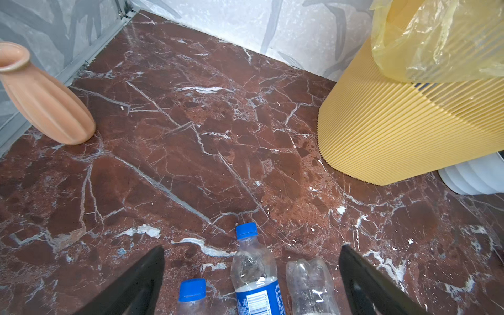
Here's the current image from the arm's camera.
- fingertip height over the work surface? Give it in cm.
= 19.3
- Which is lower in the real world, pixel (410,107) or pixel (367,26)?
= pixel (367,26)
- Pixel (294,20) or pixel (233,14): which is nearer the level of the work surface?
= pixel (233,14)
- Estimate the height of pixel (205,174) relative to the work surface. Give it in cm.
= 0.0
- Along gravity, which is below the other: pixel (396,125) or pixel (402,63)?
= pixel (396,125)
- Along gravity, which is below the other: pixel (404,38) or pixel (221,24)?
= pixel (221,24)
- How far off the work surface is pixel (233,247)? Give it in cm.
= 0.0
